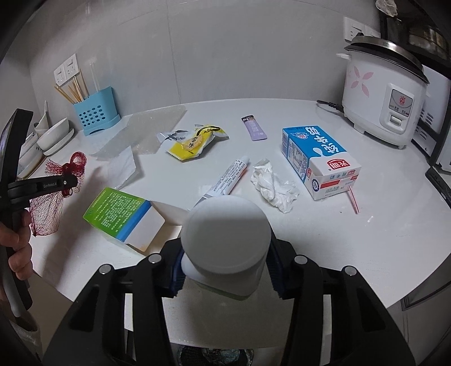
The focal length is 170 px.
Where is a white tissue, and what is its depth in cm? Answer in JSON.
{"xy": [279, 194], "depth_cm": 18.1}
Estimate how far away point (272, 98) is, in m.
0.472
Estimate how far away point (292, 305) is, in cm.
11.0
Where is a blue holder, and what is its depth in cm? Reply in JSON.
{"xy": [96, 113], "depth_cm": 40.6}
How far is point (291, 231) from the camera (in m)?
0.163
